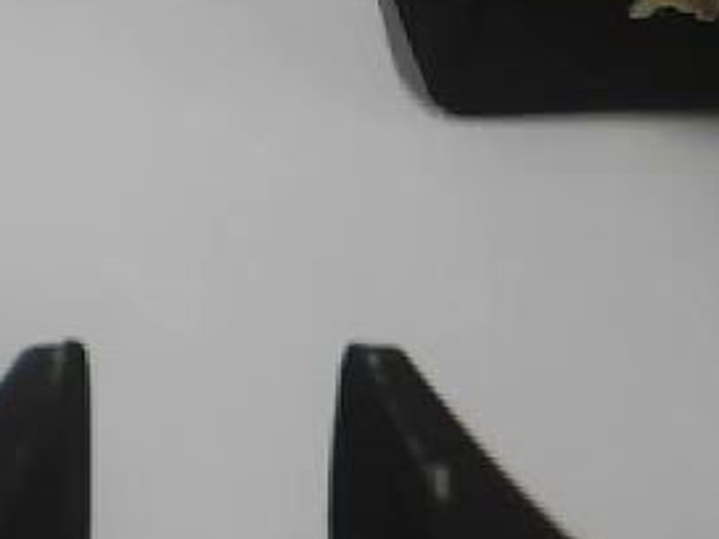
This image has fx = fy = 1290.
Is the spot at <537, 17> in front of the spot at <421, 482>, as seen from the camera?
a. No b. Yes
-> a.
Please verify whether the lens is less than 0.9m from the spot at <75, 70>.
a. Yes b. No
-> a.
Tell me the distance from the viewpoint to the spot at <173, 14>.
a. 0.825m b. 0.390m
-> b.
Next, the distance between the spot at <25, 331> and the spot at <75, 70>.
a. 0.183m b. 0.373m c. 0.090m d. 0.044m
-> c.
